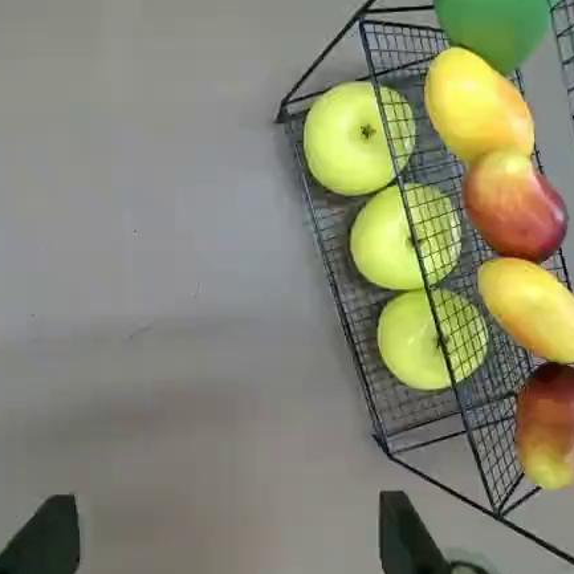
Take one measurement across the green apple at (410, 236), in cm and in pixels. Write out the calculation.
Real size ~ 10.7 cm
Endpoints: (350, 236), (460, 236)
Size in the image = 460 - 350 = 110 px
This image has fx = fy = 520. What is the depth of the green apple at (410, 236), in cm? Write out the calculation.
Distance = focal length * real size / size in the image = 520 * 10.7 / 110 = 50.6 cm
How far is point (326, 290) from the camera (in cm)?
60.3
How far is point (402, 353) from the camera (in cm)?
52.5
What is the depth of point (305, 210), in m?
0.59
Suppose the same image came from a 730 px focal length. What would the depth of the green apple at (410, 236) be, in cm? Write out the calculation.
Distance = focal length * real size / size in the image = 730 * 10.7 / 110 = 71.0 cm
